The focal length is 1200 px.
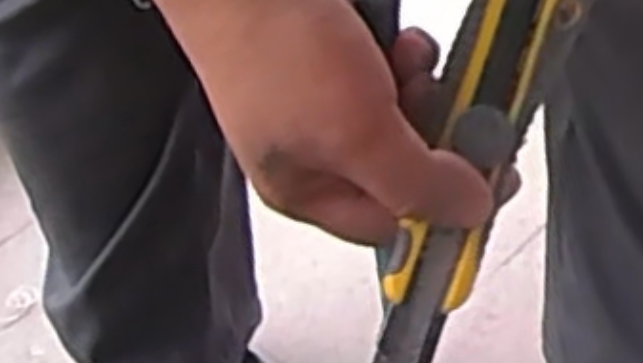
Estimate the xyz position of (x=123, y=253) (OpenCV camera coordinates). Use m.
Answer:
(-0.103, 0.037, 0.618)

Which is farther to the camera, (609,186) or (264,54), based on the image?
(609,186)

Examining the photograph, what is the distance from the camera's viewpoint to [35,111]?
1.861 ft

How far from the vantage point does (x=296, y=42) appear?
37.7 cm

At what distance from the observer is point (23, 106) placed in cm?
56.8

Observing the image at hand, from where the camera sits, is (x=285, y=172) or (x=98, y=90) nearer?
(x=285, y=172)

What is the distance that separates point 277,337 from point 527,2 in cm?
42.3

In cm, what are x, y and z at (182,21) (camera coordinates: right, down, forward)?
(-4.6, -5.2, 39.2)

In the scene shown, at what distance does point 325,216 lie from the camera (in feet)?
1.39

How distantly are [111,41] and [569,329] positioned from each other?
11.76 inches

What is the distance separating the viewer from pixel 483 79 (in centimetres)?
42.2

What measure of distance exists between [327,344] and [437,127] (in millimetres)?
408

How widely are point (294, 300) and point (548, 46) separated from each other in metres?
0.43

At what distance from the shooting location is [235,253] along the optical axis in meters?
0.71

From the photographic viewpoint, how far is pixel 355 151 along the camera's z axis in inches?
14.92

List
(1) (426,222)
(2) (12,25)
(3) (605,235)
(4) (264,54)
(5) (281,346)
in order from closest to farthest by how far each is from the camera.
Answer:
(4) (264,54) → (1) (426,222) → (2) (12,25) → (3) (605,235) → (5) (281,346)

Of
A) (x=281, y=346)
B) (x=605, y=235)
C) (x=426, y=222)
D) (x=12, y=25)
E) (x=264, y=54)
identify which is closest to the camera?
(x=264, y=54)

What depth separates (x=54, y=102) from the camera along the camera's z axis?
22.10 inches

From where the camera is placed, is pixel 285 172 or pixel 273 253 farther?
pixel 273 253

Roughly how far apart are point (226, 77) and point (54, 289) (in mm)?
300

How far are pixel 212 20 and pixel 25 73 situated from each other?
20.1 cm

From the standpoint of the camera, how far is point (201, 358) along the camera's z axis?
0.67m

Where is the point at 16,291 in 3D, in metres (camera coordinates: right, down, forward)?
(-0.216, 0.078, 0.841)
